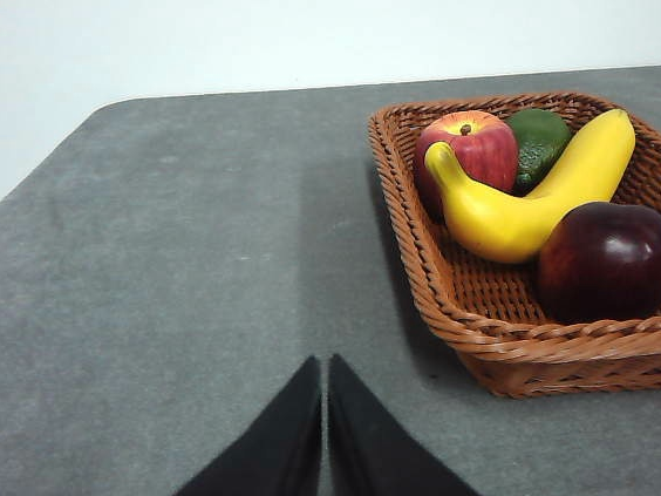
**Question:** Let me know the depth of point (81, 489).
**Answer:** ~0.234 meters.

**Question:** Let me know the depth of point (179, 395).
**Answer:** ~0.275 meters.

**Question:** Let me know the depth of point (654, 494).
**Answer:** ~0.219 meters.

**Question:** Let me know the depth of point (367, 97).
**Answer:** ~0.666 meters.

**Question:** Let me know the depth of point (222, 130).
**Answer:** ~0.596 meters.

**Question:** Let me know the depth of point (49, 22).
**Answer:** ~0.642 meters.

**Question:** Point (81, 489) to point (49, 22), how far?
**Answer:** ~0.603 meters.

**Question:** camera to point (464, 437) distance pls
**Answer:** ~0.246 meters.

